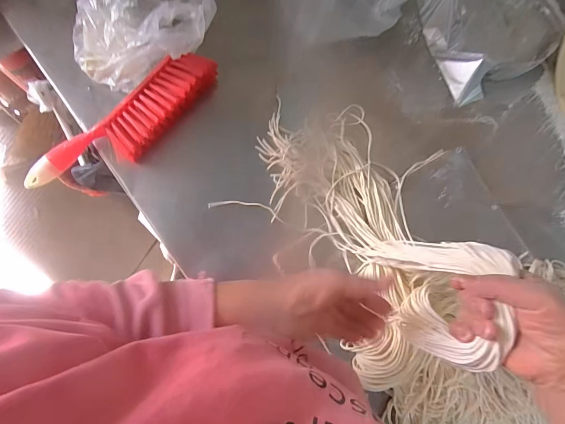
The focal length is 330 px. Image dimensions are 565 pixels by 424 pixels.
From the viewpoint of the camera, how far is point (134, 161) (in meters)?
0.454

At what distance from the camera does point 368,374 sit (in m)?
0.464

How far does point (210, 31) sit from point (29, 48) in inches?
10.95

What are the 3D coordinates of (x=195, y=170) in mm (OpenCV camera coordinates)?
(-133, -61, 485)

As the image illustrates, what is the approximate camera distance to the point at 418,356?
466 mm

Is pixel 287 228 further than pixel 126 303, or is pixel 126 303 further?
pixel 287 228

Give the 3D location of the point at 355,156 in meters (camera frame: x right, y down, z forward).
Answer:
(0.109, -0.084, 0.535)

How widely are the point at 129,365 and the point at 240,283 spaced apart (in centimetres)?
15.8

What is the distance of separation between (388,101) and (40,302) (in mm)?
545

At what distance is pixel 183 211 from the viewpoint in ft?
1.562

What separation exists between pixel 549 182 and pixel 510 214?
11.1 centimetres

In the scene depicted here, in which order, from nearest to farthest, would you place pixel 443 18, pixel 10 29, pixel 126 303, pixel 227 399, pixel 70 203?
pixel 227 399 → pixel 126 303 → pixel 10 29 → pixel 443 18 → pixel 70 203

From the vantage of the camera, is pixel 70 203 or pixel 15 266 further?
pixel 15 266

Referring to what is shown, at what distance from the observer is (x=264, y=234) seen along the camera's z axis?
497 millimetres

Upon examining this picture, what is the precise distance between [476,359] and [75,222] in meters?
1.212

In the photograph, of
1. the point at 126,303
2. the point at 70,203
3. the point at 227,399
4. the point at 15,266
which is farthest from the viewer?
the point at 15,266

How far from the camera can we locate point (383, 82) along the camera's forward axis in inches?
22.15

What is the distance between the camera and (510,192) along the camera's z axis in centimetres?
59.6

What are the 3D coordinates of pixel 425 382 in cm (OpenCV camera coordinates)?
(19.4, 23.7, 47.4)

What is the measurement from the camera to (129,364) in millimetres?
163

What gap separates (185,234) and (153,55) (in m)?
0.257

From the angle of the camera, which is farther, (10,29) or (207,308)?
(10,29)

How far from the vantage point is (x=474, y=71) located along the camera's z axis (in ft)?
1.832
